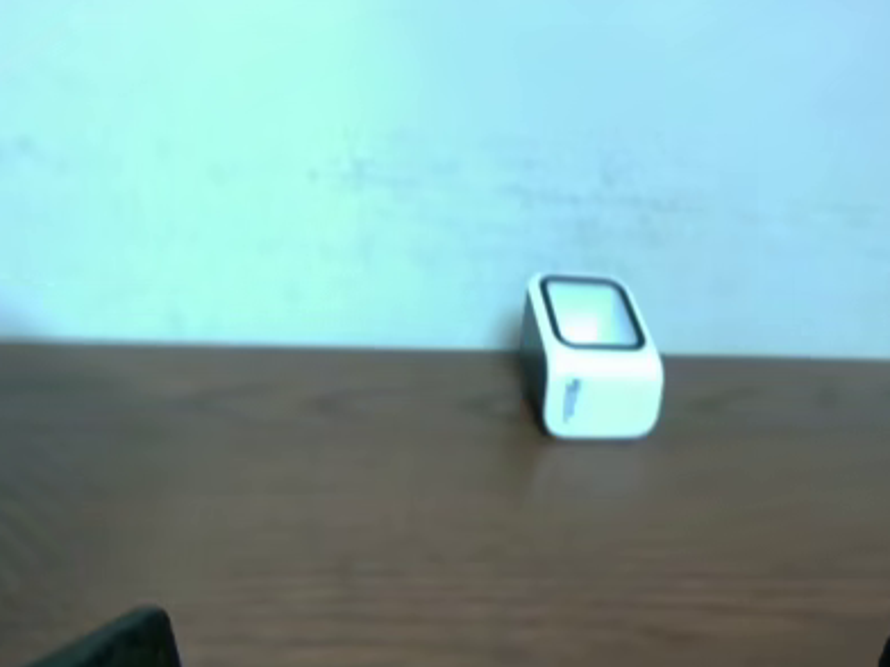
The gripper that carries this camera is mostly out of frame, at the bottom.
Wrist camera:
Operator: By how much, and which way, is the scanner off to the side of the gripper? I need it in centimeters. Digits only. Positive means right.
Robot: 4.7
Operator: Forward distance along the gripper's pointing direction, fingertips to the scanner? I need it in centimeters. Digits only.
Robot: 40.1
